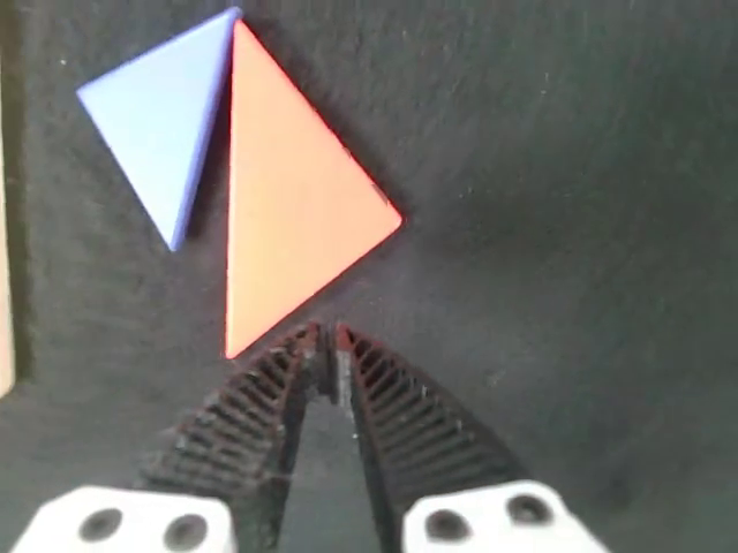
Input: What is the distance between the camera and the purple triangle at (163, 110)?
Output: 139 millimeters.
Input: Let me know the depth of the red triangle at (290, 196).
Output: 150 millimeters.
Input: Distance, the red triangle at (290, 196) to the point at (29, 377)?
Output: 103 millimeters.
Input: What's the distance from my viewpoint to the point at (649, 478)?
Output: 187 millimeters.
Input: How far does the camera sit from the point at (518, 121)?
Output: 148 millimeters.
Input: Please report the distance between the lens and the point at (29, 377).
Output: 167 millimeters.
